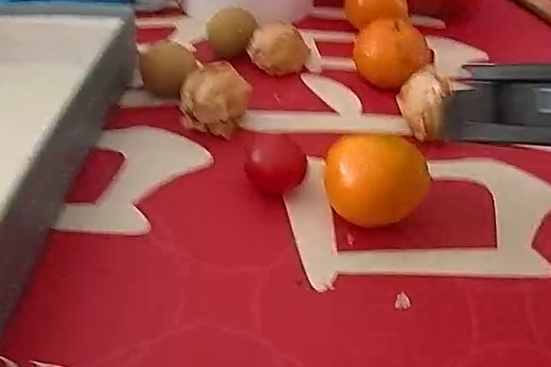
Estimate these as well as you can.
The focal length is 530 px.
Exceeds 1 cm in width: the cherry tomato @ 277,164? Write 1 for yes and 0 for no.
1
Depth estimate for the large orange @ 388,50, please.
Roughly 23.5 cm.
